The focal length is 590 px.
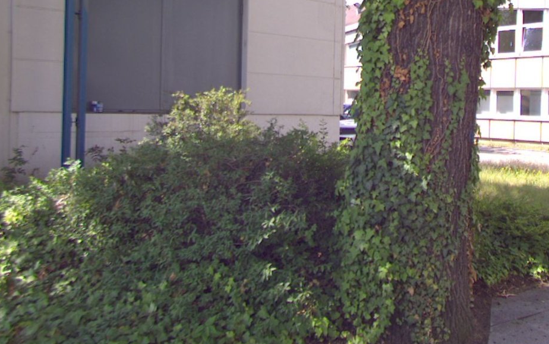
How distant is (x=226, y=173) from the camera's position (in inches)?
155

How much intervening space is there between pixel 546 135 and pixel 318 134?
19616 millimetres

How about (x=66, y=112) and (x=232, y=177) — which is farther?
(x=66, y=112)

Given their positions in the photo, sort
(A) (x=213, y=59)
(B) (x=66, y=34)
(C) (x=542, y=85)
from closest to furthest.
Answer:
(B) (x=66, y=34)
(A) (x=213, y=59)
(C) (x=542, y=85)

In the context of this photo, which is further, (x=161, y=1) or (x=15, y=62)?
(x=161, y=1)

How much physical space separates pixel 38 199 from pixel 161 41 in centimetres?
579

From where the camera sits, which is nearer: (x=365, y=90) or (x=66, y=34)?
(x=365, y=90)

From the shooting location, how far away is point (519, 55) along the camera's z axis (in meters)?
22.6

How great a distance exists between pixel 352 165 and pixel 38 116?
22.9 feet

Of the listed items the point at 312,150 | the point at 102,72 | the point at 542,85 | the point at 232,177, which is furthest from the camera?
the point at 542,85

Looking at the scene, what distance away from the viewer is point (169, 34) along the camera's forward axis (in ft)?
34.2

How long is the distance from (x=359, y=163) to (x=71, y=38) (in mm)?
6354

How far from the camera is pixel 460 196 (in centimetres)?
782

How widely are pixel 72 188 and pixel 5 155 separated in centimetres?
512

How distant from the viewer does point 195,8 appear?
10613mm

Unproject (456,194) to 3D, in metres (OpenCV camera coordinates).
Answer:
(2.48, 0.30, 7.85)

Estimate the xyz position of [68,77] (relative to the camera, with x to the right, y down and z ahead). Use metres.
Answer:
(-3.21, -1.46, 9.66)

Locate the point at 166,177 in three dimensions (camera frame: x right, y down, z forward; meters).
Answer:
(-0.71, 0.02, 4.08)

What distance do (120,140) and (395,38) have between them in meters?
7.04

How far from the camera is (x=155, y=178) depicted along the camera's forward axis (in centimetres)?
383

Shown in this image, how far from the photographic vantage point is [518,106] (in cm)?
2298

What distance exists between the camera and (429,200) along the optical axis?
7490 millimetres

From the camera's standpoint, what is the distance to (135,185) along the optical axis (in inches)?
158
